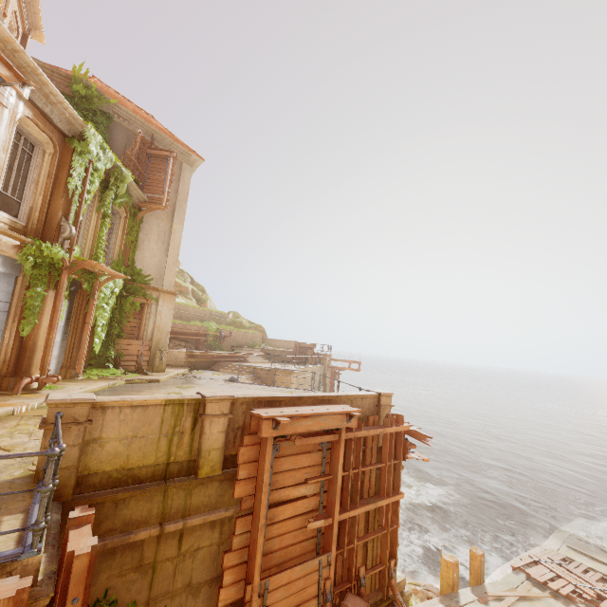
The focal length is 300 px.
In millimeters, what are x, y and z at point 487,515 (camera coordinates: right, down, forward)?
(12330, 14242, 20391)

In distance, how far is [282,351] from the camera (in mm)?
29828

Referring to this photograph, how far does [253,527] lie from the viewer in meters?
6.05

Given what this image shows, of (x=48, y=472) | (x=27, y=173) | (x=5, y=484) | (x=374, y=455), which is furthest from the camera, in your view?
(x=27, y=173)

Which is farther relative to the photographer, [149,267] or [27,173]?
[149,267]

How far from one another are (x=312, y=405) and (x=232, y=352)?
20406 millimetres

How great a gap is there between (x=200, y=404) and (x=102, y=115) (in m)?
15.6

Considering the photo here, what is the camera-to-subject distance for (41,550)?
307 centimetres

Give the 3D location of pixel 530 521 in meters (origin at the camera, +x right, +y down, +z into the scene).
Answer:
(15.13, 14.50, 20.22)

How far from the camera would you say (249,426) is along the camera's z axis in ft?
20.7

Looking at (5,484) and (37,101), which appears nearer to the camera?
(5,484)

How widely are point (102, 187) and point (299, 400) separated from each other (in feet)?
40.6

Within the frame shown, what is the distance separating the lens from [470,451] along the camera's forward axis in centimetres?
3453

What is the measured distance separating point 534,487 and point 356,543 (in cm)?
2800

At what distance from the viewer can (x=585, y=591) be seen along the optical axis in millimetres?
11328

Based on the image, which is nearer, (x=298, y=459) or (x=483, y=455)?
(x=298, y=459)

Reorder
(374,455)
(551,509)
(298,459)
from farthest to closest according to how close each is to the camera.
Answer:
(551,509) → (374,455) → (298,459)

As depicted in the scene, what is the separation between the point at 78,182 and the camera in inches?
414

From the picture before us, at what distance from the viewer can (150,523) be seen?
5211mm

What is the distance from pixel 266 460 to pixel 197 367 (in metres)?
16.6

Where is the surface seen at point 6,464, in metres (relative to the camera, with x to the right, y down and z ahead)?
(-4.77, 2.58, 4.87)

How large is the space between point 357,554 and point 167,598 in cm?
476

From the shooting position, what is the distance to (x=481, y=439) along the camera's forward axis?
40562mm
